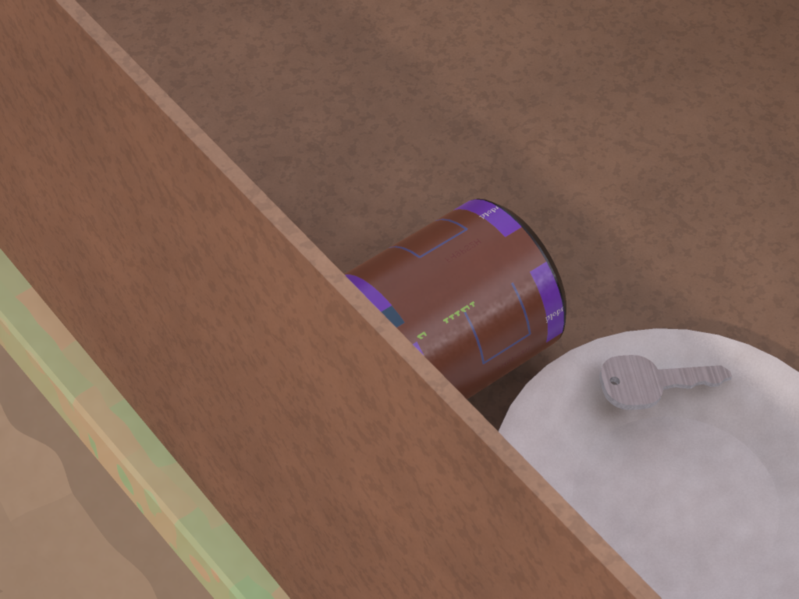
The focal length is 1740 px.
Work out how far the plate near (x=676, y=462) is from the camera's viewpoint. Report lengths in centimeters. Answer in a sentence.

In camera coordinates, the plate near (x=676, y=462) has a depth of 67.0 centimetres.

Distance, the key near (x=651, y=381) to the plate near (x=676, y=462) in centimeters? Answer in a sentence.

The key near (x=651, y=381) and the plate near (x=676, y=462) are 3.3 centimetres apart.

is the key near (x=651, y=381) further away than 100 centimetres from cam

no

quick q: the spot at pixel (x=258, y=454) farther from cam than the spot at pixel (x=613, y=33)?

no

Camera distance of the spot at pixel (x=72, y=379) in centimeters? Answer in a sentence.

The scene depth at the spot at pixel (x=72, y=379) is 70.5 centimetres.

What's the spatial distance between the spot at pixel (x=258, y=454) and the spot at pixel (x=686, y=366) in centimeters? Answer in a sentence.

The spot at pixel (x=258, y=454) and the spot at pixel (x=686, y=366) sit about 19.3 centimetres from each other.

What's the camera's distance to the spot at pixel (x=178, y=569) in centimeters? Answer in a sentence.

The distance from the camera to the spot at pixel (x=178, y=569) is 158.1 centimetres.

